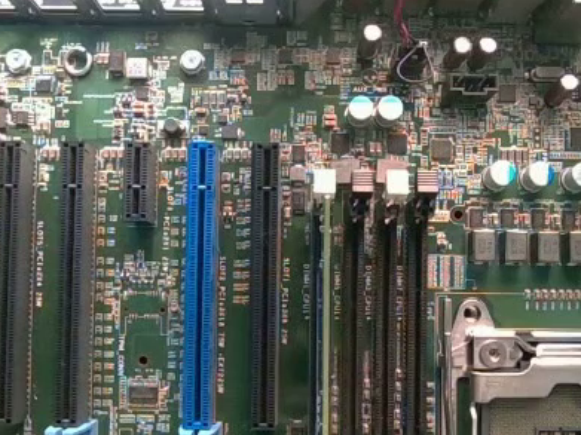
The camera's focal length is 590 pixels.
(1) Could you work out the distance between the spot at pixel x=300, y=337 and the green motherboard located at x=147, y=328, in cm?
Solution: ~5 centimeters
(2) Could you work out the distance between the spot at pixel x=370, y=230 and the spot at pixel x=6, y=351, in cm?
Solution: ~12 centimeters
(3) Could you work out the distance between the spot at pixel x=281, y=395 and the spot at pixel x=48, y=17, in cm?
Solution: ~15 centimeters
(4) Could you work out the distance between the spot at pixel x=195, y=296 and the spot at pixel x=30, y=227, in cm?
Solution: ~6 centimeters
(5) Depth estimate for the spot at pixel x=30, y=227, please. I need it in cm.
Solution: ~19 centimeters
